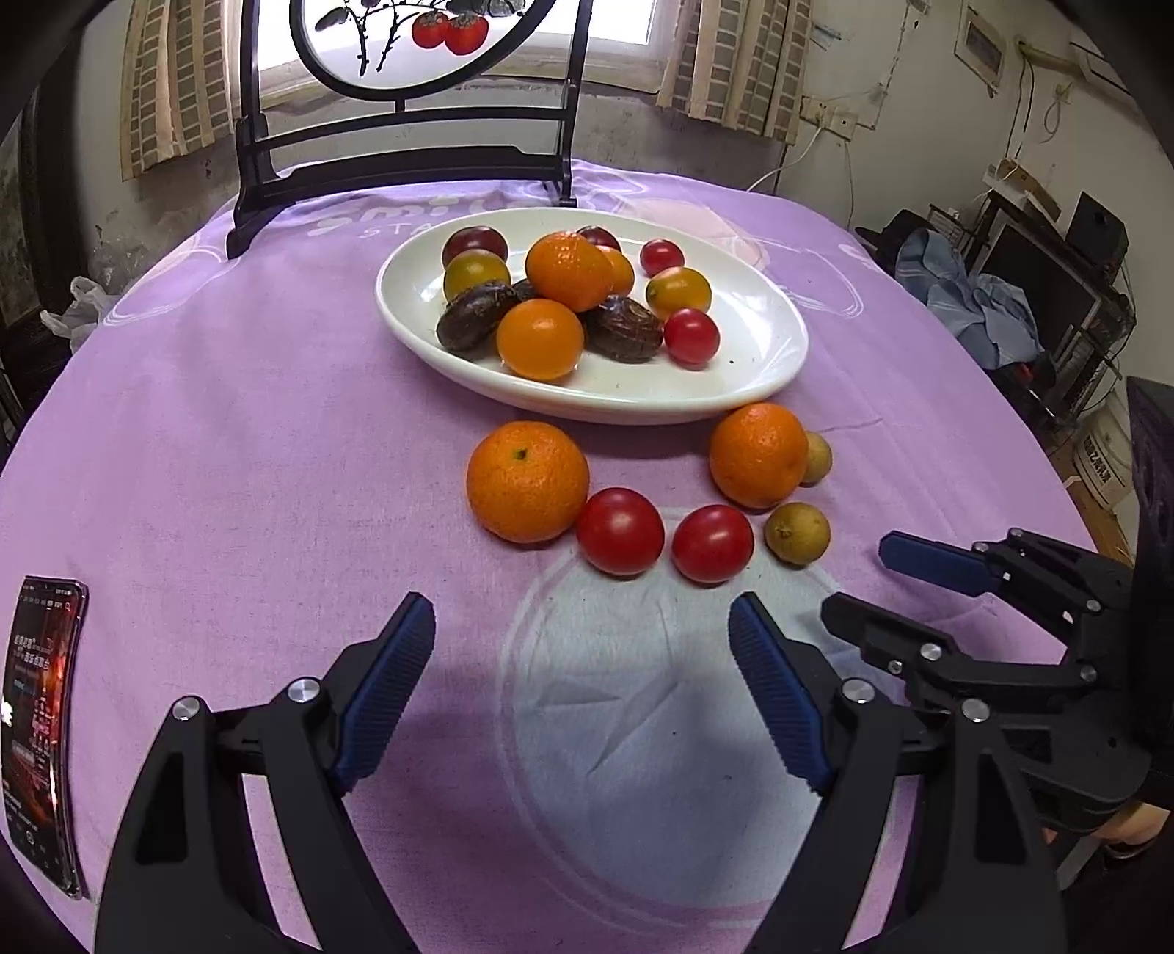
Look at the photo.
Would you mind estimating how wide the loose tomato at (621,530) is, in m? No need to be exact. 0.03 metres
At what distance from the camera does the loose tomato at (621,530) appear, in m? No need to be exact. 0.15 metres
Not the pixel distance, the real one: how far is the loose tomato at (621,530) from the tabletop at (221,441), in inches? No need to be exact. 8 inches
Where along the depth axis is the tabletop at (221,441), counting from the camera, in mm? 170 millimetres
